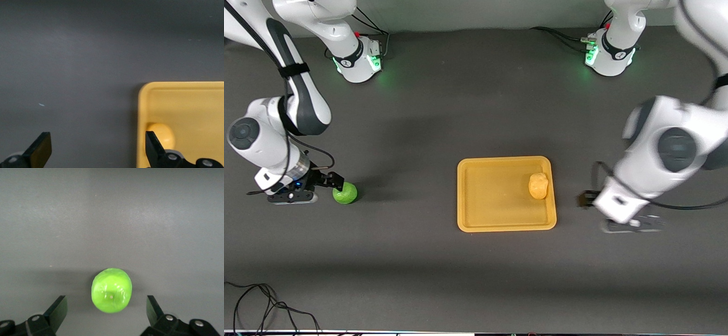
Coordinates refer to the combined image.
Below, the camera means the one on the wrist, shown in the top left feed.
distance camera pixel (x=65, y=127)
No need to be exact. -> 43 centimetres
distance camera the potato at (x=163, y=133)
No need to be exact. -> 39 centimetres
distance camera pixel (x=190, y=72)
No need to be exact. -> 41 centimetres
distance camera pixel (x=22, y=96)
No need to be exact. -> 42 centimetres
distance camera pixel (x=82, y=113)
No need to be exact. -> 43 centimetres
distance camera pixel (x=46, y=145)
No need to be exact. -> 14 centimetres
